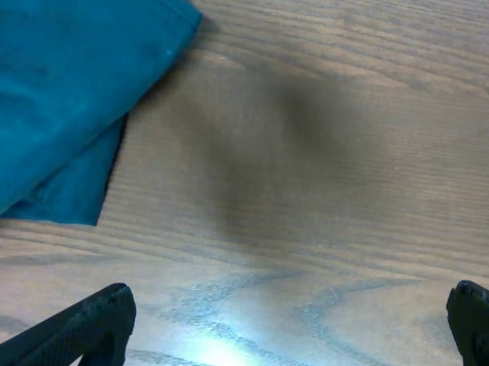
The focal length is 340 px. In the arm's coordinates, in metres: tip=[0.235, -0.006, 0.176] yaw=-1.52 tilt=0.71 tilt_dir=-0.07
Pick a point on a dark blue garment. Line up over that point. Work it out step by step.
Dark blue garment: pixel (67, 56)
Spot straight below the gripper: (266, 277)
Offset right in the image ≈ -0.145 m
Offset up in the image ≈ 0.149 m
Image right, in the arm's axes = (cos(yaw), sin(yaw)) = (cos(-1.52), sin(-1.52)) = (0.051, -0.999)
Image up, in the arm's axes = (-sin(yaw), cos(yaw)) = (0.999, 0.051)
Move = offset right × image right + offset up × image up = -0.145 × (0.051, -0.999) + 0.149 × (0.999, 0.051) = (0.141, 0.152) m
Target = tip + move = (0.235, -0.006) + (0.141, 0.152) = (0.376, 0.146) m
Length of the move = √(0.141² + 0.152²) = 0.207 m
Lined up before moving (within 0.02 m)? 0.207 ≥ 0.02, so no
